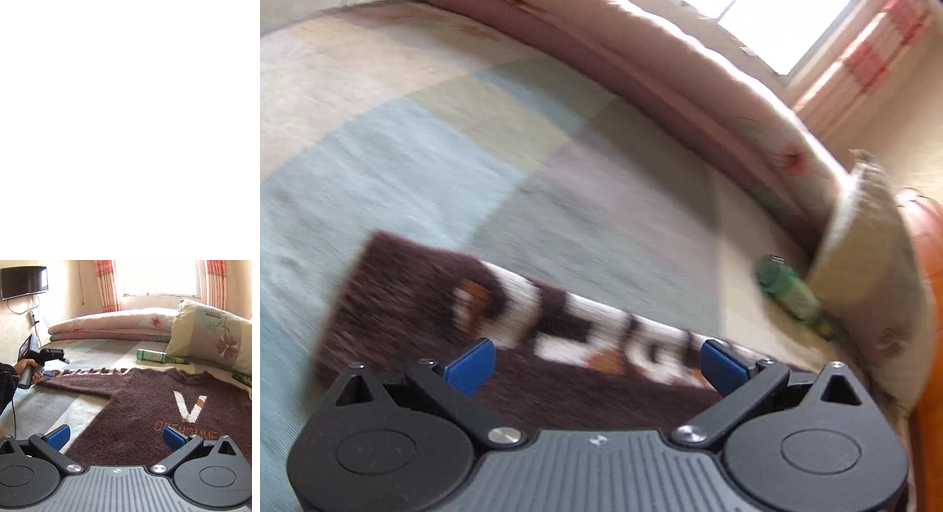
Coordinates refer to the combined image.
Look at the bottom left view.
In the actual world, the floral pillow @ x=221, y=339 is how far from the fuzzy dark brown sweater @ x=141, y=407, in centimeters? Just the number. 48.1
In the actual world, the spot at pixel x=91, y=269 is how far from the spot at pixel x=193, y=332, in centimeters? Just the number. 266.2
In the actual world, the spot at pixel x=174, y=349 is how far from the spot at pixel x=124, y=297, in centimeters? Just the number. 228.7
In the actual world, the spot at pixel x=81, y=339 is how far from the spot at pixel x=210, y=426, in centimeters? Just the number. 109.7
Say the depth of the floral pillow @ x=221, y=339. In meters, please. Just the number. 0.508
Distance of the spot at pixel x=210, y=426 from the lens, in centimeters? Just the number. 28.9
